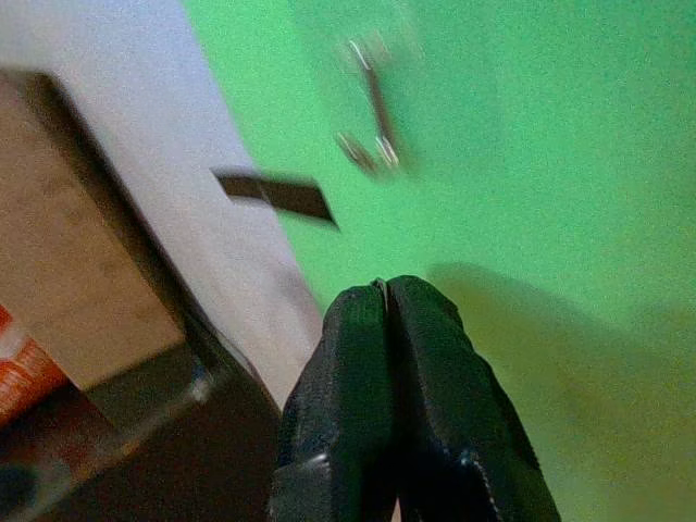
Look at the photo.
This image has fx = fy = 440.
- Is pixel (x=526, y=202) out past 100 millimeters from the camera? Answer in JSON.
- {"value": false}
- Work out which of pixel (x=638, y=412) and pixel (x=450, y=399) is closer to the camera. Answer in JSON.
- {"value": "pixel (x=450, y=399)"}
- How far into the scene is pixel (x=447, y=303), counting from the camera (millimeters)? Answer in JSON.
- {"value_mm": 96}
- How far is pixel (x=509, y=261) from where the picture was taken (millimeters)? Answer in JSON.
- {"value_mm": 89}
- Roughly how far is pixel (x=526, y=202) from pixel (x=447, y=303) in the actual scene (millimeters)? Answer in JSON.
- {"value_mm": 29}
- How far does pixel (x=509, y=261) sit from pixel (x=215, y=107) (millimeters)? Answer in JSON.
- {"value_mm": 145}
- I'd like the distance from the camera to pixel (x=215, y=107). I need it in millimeters. Answer in JSON.
- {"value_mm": 184}
